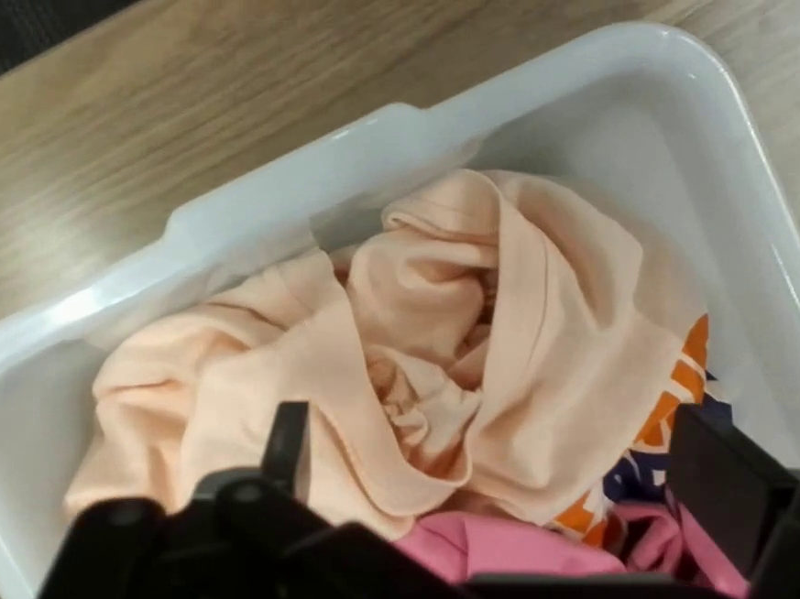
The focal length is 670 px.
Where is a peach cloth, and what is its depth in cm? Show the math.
Position in the image: (483, 399)
Opposite edges: (140, 331), (669, 372)
Size in the image = √((669 - 140)² + (372 - 331)²) = 531 px
Physical size ≈ 18.4 cm
Depth = focal length × physical size / size in the image = 670 × 18.4 / 531 = 23.2 cm
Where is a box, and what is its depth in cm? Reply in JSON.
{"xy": [617, 113], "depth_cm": 22.5}
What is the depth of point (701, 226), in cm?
23.0
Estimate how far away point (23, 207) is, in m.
0.282
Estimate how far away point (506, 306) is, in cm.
22.1
